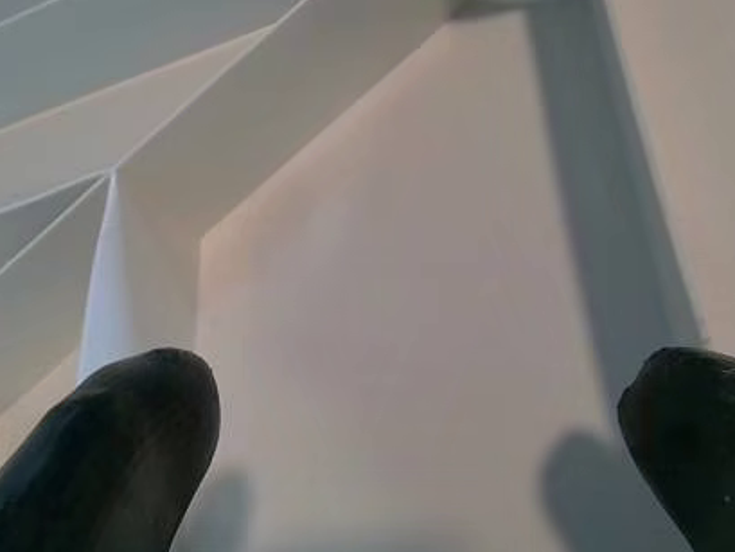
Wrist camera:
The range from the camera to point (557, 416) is 13.5cm.
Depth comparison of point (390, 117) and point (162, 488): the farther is point (390, 117).
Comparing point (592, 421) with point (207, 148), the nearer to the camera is point (592, 421).
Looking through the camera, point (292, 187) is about 19.8cm away.
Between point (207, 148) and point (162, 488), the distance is 11.6cm.
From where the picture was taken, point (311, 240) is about 18.7cm away.
